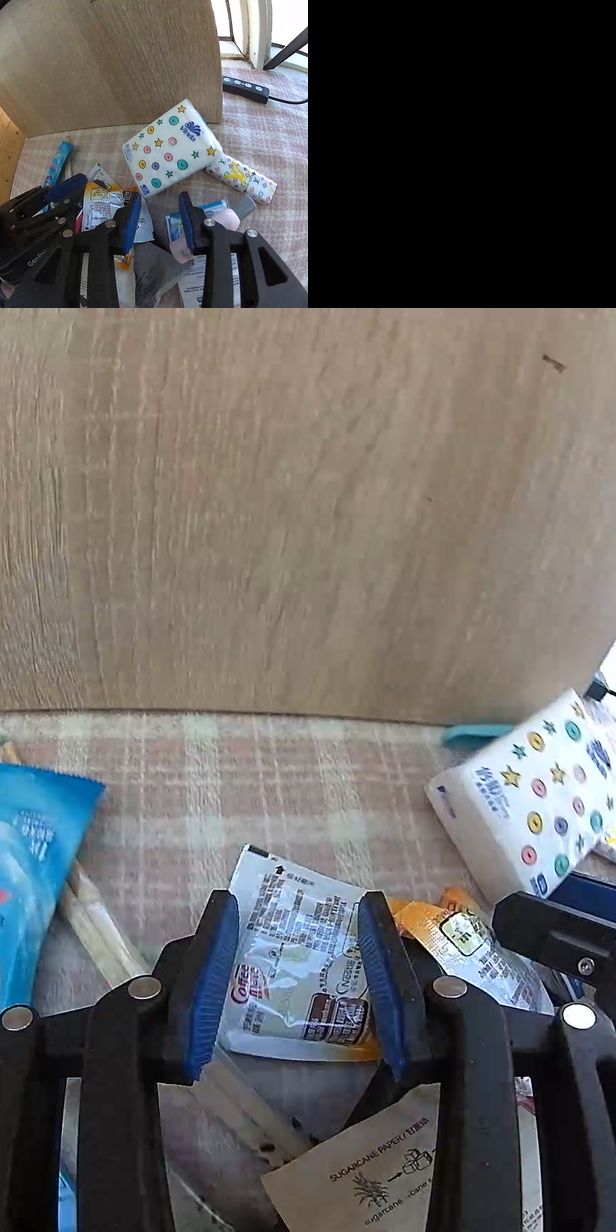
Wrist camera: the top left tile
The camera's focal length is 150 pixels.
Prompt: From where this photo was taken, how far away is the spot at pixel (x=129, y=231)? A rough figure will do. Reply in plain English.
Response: Maybe 0.07m.

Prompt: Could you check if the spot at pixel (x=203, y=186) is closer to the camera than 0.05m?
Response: No.

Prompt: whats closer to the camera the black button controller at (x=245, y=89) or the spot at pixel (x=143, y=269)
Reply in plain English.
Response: I'd say the spot at pixel (x=143, y=269).

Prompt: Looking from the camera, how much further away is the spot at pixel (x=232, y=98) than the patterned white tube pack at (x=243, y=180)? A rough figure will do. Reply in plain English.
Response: 0.04m behind.

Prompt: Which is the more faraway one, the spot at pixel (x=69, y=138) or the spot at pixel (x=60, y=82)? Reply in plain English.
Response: The spot at pixel (x=69, y=138), by depth.

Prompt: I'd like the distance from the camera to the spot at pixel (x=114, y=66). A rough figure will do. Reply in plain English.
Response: The spot at pixel (x=114, y=66) sits about 0.12m away.

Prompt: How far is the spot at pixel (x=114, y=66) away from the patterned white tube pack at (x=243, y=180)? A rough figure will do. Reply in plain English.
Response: Estimated: 0.15m.

